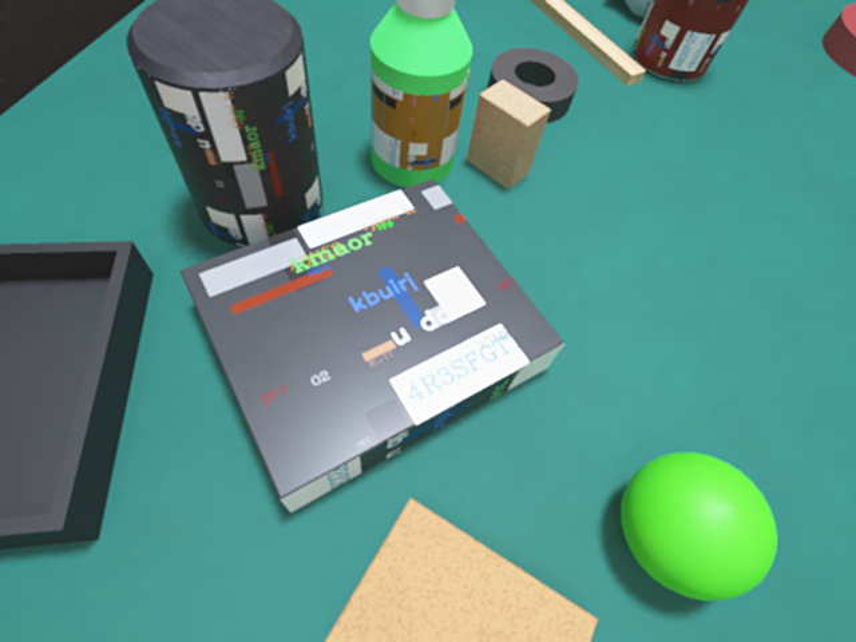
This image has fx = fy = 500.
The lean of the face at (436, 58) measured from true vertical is 34 degrees.
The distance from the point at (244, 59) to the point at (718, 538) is 26 cm.
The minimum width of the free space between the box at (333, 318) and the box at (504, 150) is 6 cm.
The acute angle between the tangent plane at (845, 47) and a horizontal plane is 90 degrees.
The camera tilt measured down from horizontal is 59 degrees.
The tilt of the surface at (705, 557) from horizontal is 43 degrees.
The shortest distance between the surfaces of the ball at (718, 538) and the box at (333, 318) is 6 cm.
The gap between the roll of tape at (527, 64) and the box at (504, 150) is 4 cm.
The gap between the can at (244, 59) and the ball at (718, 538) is 22 cm.
